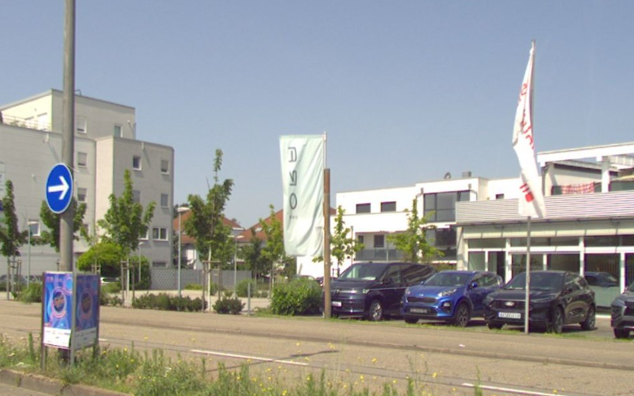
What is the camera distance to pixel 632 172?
33987mm

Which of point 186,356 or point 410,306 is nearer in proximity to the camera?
point 186,356

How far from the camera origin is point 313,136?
22197mm

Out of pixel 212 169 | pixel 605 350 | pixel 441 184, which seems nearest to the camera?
pixel 605 350

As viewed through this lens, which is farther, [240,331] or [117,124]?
[117,124]

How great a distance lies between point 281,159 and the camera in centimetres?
2201

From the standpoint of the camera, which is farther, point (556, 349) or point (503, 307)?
point (503, 307)

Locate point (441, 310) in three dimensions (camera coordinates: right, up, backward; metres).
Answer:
(3.43, -3.03, -18.16)

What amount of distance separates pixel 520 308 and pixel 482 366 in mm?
6039

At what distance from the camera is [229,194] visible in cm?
2410

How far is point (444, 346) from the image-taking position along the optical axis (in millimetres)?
13548

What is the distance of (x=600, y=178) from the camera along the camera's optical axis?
32639 millimetres

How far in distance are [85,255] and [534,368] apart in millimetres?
47586

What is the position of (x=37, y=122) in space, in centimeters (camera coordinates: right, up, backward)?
(-2706, 706, -6339)

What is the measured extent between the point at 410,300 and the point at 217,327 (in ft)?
18.3

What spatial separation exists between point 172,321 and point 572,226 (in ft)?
48.6

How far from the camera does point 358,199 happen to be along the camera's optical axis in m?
62.2

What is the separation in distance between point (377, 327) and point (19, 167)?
50803 millimetres

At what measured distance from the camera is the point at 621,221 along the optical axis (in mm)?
23592

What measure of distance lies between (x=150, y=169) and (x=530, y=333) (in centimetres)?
5567

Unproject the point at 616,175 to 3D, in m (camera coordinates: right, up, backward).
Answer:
(14.80, 1.01, -33.40)

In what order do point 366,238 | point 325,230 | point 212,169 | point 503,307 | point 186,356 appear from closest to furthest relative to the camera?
point 186,356
point 503,307
point 325,230
point 212,169
point 366,238

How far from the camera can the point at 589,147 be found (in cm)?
2920
